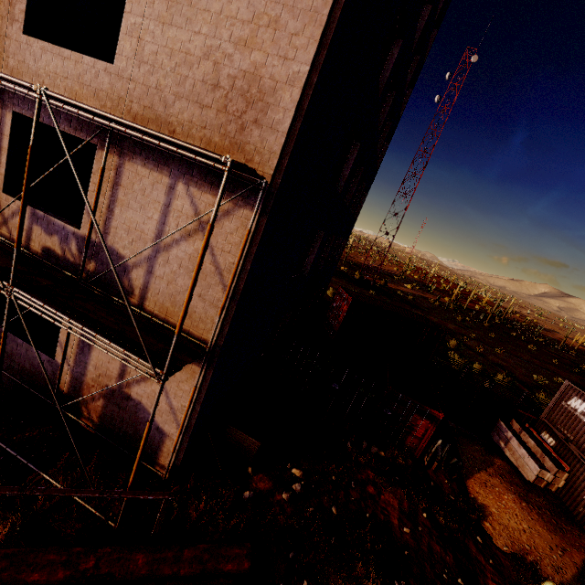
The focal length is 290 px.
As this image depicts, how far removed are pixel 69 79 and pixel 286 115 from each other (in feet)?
18.6

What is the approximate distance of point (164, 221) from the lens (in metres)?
6.94

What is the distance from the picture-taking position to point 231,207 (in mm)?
6438

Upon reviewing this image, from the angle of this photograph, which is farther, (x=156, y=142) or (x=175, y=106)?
(x=175, y=106)

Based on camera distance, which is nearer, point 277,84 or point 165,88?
point 277,84

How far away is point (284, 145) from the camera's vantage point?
6020 millimetres

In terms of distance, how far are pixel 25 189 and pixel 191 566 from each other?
805cm

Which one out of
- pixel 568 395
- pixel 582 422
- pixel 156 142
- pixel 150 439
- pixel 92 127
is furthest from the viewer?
pixel 568 395

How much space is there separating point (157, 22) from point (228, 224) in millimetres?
4539

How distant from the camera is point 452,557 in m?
9.22

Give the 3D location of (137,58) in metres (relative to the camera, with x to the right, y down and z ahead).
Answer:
(-3.46, -5.21, 6.53)

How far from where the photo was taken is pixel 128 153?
6.94 m

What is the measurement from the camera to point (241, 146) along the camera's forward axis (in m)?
6.18

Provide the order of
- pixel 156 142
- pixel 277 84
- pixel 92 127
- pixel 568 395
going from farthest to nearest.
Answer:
pixel 568 395, pixel 92 127, pixel 277 84, pixel 156 142

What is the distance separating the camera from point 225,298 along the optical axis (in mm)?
6504

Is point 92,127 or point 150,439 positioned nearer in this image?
point 92,127

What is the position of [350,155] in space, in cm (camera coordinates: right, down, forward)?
(252, -594, 1272)

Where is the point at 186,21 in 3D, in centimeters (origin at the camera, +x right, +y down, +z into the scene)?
(-221, -566, 611)

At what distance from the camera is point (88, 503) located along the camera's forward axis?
6.87 meters

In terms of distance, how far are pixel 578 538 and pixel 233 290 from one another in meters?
16.6

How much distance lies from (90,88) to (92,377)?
7457 mm

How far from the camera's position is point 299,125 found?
19.5ft

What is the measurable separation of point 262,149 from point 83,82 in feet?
16.1
